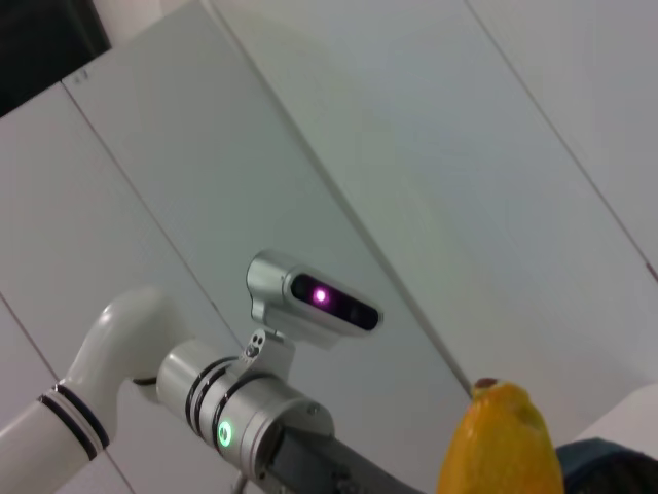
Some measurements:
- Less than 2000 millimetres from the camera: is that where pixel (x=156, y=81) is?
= Yes.
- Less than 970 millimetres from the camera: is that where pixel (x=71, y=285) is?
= No.
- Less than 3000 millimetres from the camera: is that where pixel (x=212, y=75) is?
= Yes.
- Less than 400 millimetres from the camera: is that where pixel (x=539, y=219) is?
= No.
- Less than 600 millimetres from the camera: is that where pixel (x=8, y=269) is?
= No.
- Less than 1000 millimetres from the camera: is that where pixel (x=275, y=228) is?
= No.
